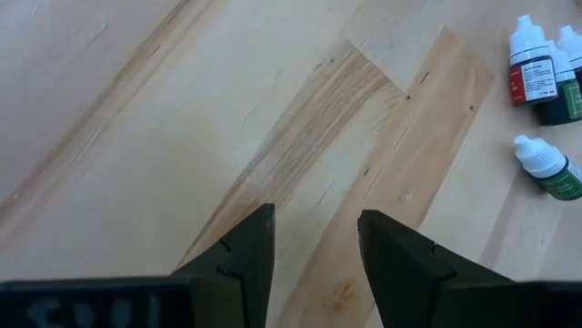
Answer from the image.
Measured along the approach axis, the fingertips are short of the small bottle near [546, 163] by 5.0 centimeters.
Compared with the jaws, the small bottle near [546, 163] is off to the right.
